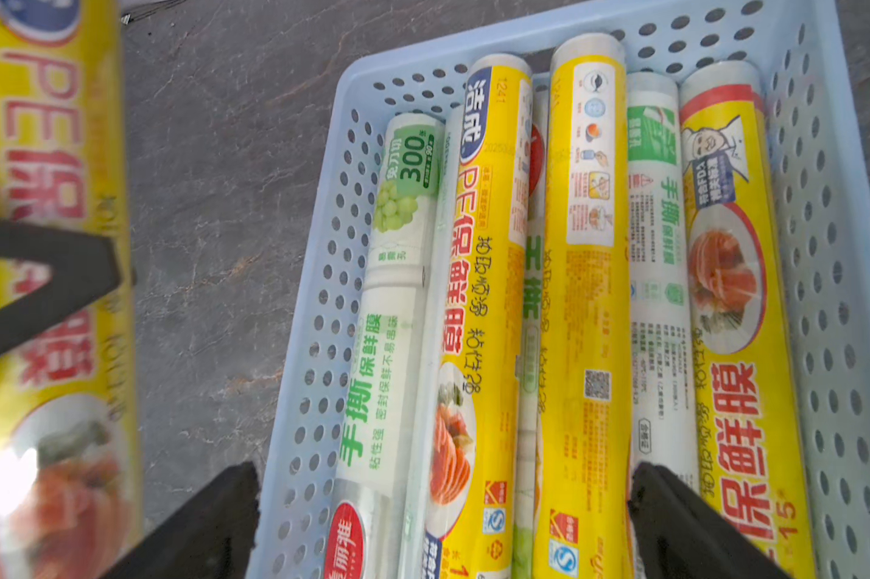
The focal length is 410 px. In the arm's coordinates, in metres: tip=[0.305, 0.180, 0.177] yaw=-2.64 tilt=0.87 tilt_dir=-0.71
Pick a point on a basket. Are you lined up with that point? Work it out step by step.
Basket: at (864, 208)
Going straight down, the gripper lands at: (534, 456)
Error right in the image: about 0.130 m
Error up in the image: about 0.083 m
Image right, in the arm's axes = (cos(yaw), sin(yaw)) = (cos(-2.64), sin(-2.64)) = (-0.877, -0.481)
Image up, in the arm's axes = (-sin(yaw), cos(yaw)) = (0.481, -0.877)
Move = error right * image right + error up * image up = 0.130 * (-0.877, -0.481) + 0.083 * (0.481, -0.877) = (-0.074, -0.135) m
New position = tip + move = (0.305, 0.180) + (-0.074, -0.135) = (0.231, 0.045) m
Distance to move = sqrt((-0.074)^2 + (-0.135)^2) = 0.154 m
Lined up (within 0.02 m)? 0.154 >= 0.02, so no
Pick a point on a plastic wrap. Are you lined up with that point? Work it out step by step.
Plastic wrap: at (588, 284)
Going straight down, the gripper lands at: (534, 456)
Error right in the image: about 0.034 m
Error up in the image: about 0.067 m
Image right, in the arm's axes = (cos(yaw), sin(yaw)) = (cos(-2.64), sin(-2.64)) = (-0.877, -0.481)
Image up, in the arm's axes = (-sin(yaw), cos(yaw)) = (0.481, -0.877)
Move = error right * image right + error up * image up = 0.034 * (-0.877, -0.481) + 0.067 * (0.481, -0.877) = (0.002, -0.075) m
New position = tip + move = (0.305, 0.180) + (0.002, -0.075) = (0.307, 0.105) m
Distance to move = sqrt(0.002^2 + (-0.075)^2) = 0.075 m
Lined up (within 0.02 m)? 0.075 >= 0.02, so no
